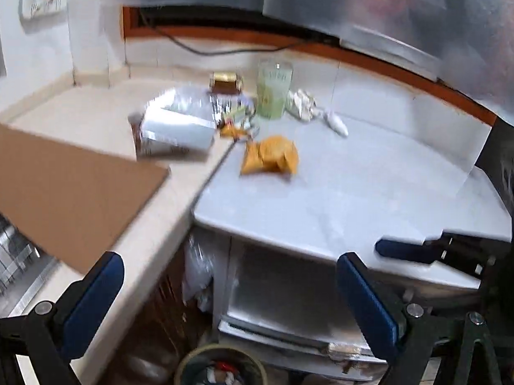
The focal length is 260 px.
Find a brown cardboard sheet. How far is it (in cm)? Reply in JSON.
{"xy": [61, 188], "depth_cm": 27.8}
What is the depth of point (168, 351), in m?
0.439
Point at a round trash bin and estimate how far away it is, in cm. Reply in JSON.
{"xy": [220, 383], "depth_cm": 66.8}
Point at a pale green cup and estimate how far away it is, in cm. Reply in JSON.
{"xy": [274, 87], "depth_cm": 43.0}
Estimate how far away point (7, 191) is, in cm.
26.4
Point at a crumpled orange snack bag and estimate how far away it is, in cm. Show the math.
Pixel: (270, 155)
Endpoints: (244, 155), (298, 155)
Size in the image = 298 - 244 = 54 px
Physical size ≈ 7.2 cm
Distance from the camera = focal length · physical size / size in the image = 260 · 7.2 / 54 = 34.7 cm
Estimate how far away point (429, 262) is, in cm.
14.8
